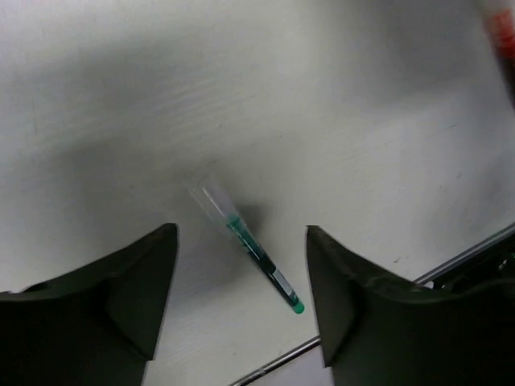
The left/right gap between the gripper fingers and the green-ended marker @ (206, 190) measures 1.8 centimetres to the left.
The axial distance from the jaws to the green-ended marker is 2.4 centimetres.
